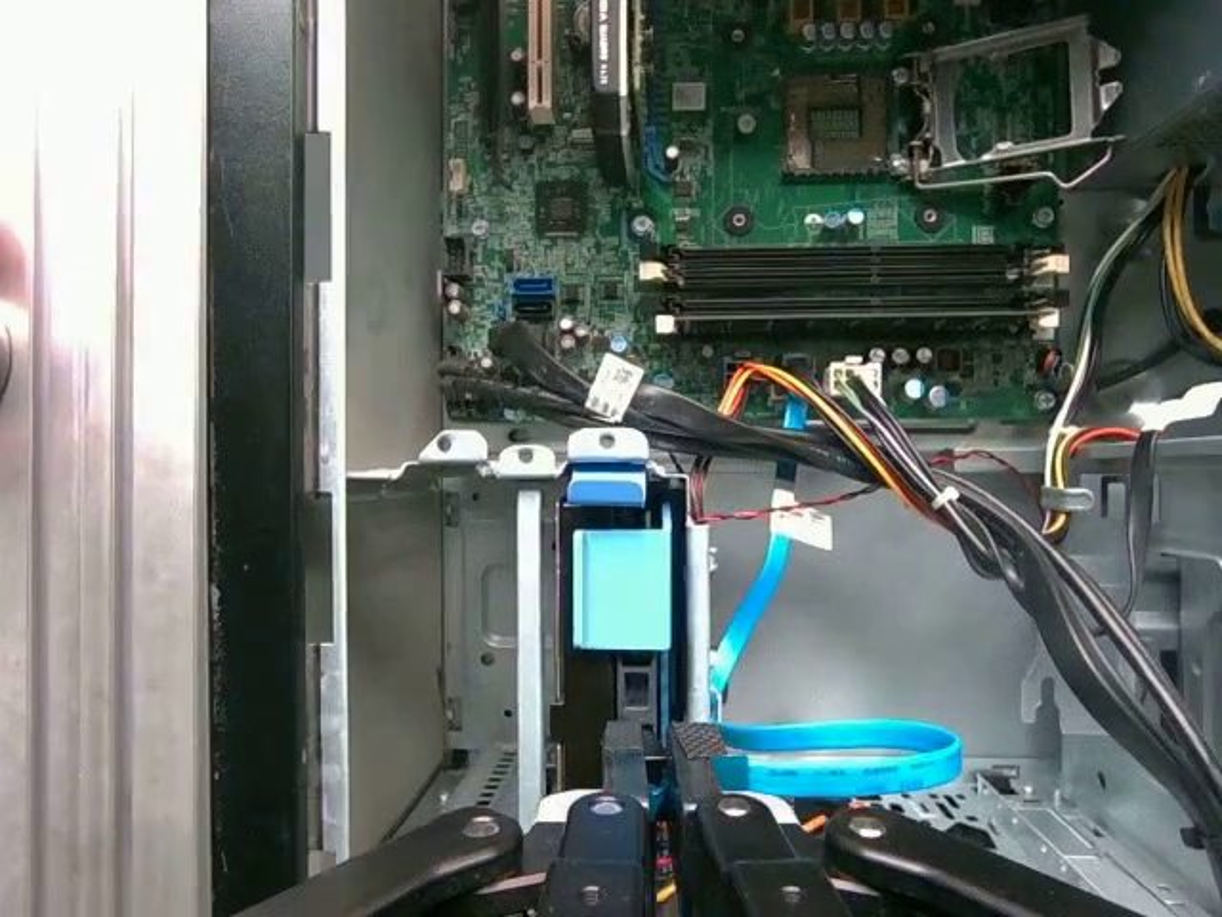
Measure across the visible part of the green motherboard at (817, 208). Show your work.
Physical size ≈ 24.1 cm
Opposite edges: (445, 203), (1056, 212)
Size in pixels = √((1056 − 445)² + (212 − 203)²) = 611 px
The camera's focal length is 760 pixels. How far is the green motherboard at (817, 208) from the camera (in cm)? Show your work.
Distance from the camera = focal length × physical size / size in pixels = 760 × 24.1 / 611 = 30.0 cm
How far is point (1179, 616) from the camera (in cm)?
29.1
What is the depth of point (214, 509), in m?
0.154
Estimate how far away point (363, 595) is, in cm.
23.1
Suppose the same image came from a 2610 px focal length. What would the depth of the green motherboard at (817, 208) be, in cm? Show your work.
Distance from the camera = focal length × physical size / size in pixels = 2610 × 24.1 / 611 = 102.9 cm
